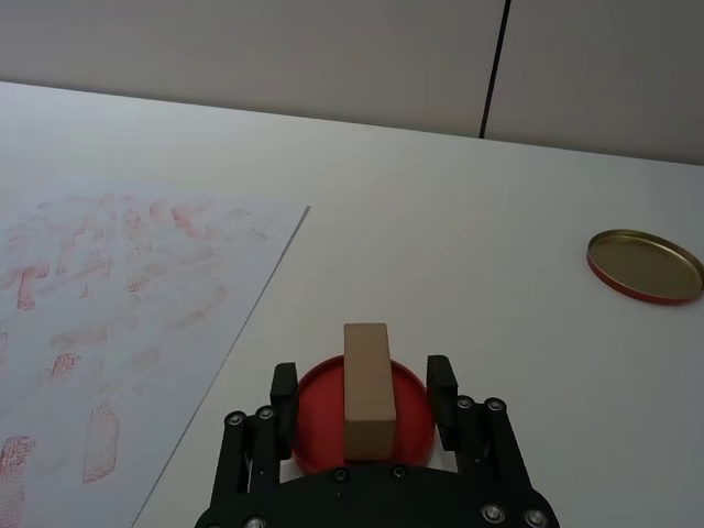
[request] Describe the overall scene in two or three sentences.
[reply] A black two-fingered gripper is positioned around a tan rectangular block that sits over a round red pad on a white surface. To the left lies a white sheet covered in faint red marks, and to the right is a shallow round lid with a gold inside and a red rim. A pale wall or panel with a dark vertical seam is in the background.
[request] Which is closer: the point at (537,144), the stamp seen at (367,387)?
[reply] stamp seen at (367,387)
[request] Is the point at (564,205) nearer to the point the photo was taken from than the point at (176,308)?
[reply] no
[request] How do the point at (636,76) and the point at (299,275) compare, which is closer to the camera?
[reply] point at (299,275)
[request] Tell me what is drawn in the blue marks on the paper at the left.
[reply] The marks on the paper are red, not blue, and they are just smudges and roughly rectangular prints with no clear picture.
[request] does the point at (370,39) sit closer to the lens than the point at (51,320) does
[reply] no
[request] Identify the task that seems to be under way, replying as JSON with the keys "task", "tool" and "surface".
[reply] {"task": "inking a block and stamping red marks", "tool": "tan rectangular block", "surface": "white paper"}
